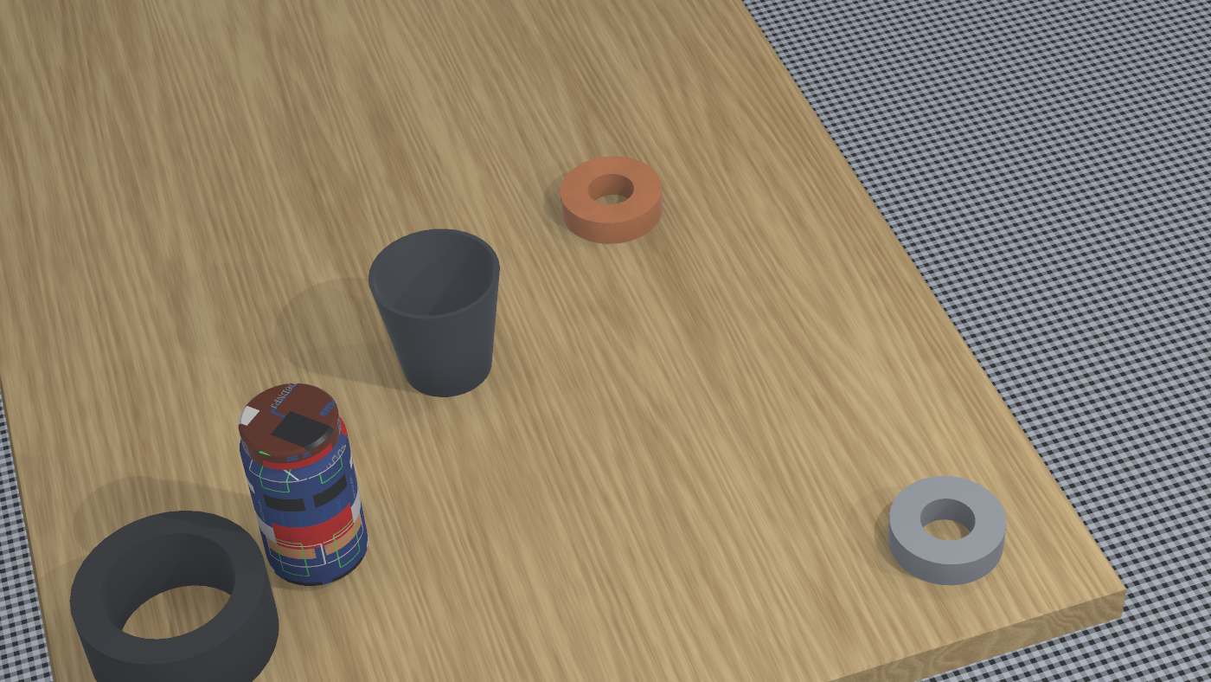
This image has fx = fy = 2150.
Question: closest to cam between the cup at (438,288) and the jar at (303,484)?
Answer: jar

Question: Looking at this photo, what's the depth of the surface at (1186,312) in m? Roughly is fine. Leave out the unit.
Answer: 2.6

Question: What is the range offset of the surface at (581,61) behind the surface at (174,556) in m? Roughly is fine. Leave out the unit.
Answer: 0.4

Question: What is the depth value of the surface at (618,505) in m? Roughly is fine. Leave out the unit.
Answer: 1.3

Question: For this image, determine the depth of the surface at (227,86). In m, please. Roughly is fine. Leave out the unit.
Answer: 1.6

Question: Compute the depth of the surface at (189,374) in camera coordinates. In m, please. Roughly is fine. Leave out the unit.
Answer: 1.4

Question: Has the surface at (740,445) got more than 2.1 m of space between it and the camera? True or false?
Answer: False.

